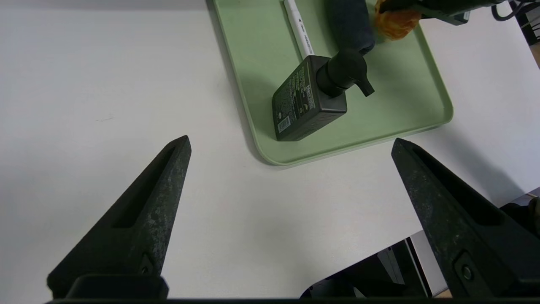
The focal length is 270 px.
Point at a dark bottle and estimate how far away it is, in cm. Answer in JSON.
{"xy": [308, 99], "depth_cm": 26.6}
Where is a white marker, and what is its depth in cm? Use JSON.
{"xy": [295, 18], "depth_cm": 38.5}
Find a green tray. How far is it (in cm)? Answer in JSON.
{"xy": [407, 107], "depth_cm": 44.7}
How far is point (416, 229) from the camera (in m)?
0.392
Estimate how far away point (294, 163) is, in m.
0.330
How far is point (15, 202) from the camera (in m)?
0.236
